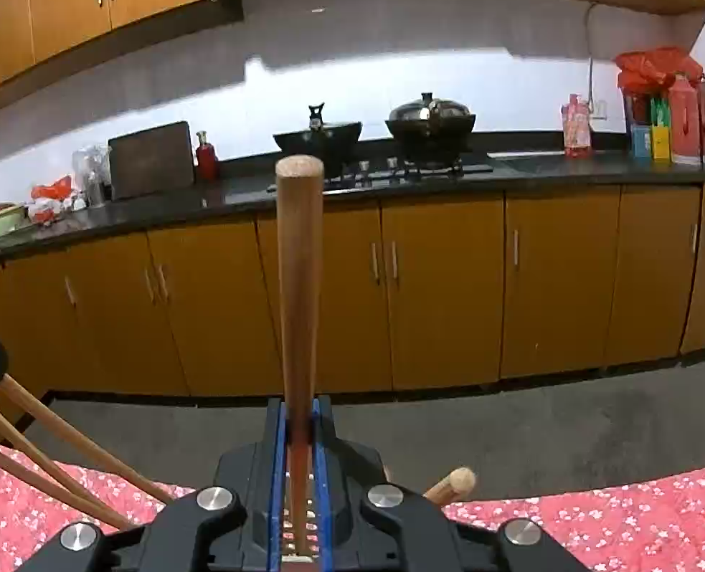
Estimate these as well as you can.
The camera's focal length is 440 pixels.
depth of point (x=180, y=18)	1.4 m
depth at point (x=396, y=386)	1.5 m
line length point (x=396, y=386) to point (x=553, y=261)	0.7 m
